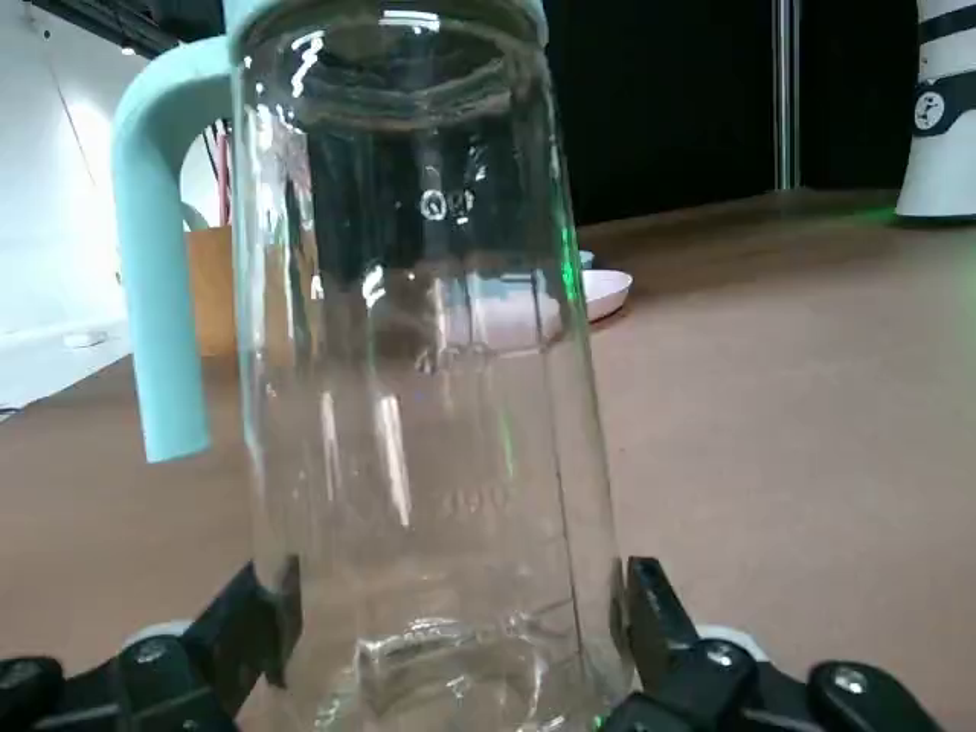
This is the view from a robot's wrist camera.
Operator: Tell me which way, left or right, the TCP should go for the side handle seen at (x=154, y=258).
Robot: Should be left.
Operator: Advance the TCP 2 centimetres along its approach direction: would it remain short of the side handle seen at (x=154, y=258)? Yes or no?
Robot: No.
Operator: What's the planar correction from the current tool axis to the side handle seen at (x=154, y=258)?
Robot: You'd move 8.1 centimetres left and 8.1 centimetres up.
